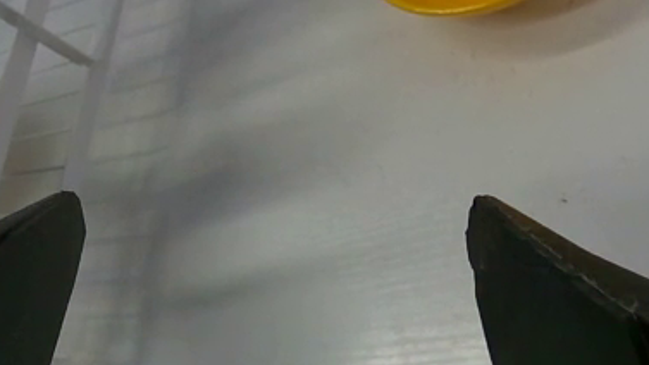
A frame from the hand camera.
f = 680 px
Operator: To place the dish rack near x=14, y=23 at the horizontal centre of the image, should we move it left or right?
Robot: right
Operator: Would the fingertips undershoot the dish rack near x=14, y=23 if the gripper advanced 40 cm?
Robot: no
